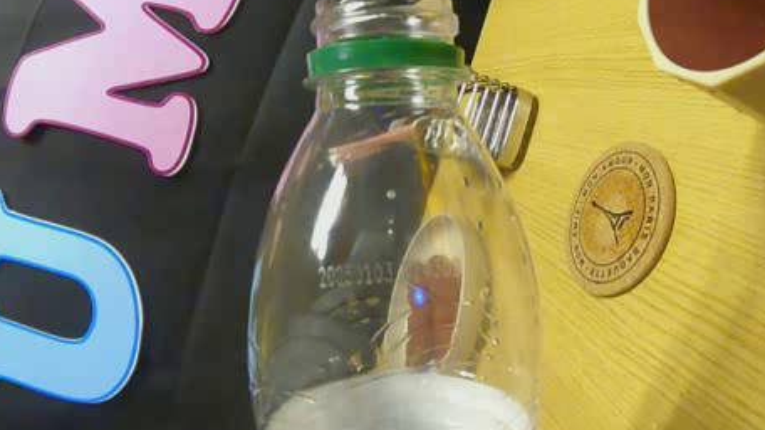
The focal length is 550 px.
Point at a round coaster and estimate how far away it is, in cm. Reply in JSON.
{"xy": [623, 195], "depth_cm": 30.3}
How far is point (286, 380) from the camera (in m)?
0.095
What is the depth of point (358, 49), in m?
0.095
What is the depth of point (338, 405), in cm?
9.2
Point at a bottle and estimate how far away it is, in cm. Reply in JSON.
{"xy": [391, 313], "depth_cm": 9.2}
